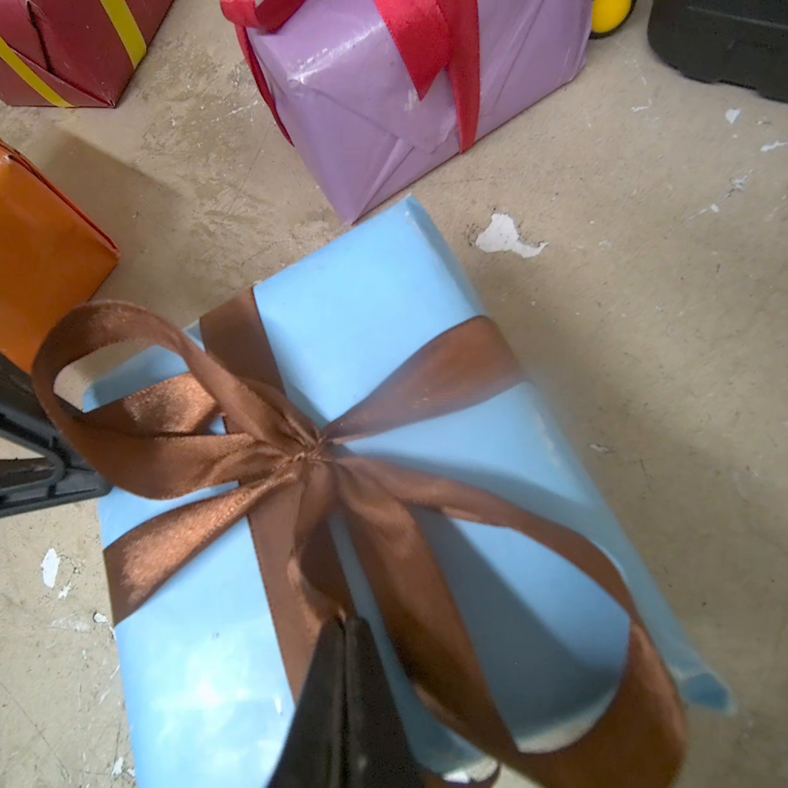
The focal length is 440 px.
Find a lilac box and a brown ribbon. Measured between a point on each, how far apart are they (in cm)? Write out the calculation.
Lilac box: at (372, 138), depth ≈ 19.9 cm
Brown ribbon: at (144, 438), depth ≈ 12.8 cm
Gap in the image plane ≈ 13.9 cm
Depth gap = 19.9 − 12.8 = 7.1 cm
Total distance = √(gap in the image plane² + depth gap²) = √(13.9² + 7.1²) = 15.6 cm
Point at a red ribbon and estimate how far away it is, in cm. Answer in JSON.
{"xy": [433, 28], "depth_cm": 17.0}
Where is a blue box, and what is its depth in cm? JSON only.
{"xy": [372, 297], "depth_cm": 12.8}
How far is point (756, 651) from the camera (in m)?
0.142
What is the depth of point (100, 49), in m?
0.311
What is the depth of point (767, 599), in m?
0.145
